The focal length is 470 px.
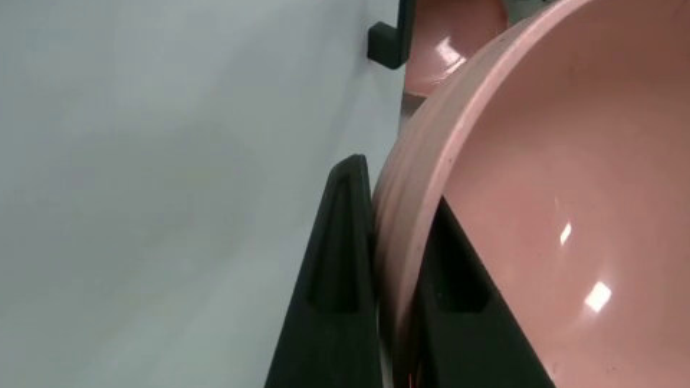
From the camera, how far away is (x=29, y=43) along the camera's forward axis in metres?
0.140

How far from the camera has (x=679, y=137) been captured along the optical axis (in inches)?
5.74

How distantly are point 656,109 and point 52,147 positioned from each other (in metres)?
0.200

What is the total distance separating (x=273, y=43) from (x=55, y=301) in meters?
0.150

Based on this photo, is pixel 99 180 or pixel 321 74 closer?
pixel 99 180

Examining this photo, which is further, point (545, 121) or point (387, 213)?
point (545, 121)

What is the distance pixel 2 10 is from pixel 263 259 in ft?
0.723

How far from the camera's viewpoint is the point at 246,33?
0.202 metres

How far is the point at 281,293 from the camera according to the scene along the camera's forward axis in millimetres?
374

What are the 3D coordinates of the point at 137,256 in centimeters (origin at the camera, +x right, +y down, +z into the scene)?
(-10.1, 3.0, 22.6)

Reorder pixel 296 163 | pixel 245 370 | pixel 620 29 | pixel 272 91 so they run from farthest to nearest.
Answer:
pixel 245 370 > pixel 296 163 > pixel 272 91 > pixel 620 29

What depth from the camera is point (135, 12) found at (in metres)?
0.159

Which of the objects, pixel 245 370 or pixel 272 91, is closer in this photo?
pixel 272 91

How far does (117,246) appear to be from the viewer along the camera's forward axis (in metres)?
0.213

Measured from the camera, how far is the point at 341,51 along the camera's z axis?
26.1 cm

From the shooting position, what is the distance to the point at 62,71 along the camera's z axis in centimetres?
15.1

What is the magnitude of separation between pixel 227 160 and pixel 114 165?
61 millimetres

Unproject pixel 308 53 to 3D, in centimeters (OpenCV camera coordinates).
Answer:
(-1.9, -7.2, 24.1)

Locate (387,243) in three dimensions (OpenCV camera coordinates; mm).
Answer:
(8, 9, 89)

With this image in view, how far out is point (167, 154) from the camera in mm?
205

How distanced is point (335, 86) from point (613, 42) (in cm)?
17.2

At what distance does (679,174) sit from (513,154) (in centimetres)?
5.5

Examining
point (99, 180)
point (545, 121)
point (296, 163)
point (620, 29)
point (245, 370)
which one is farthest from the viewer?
point (245, 370)
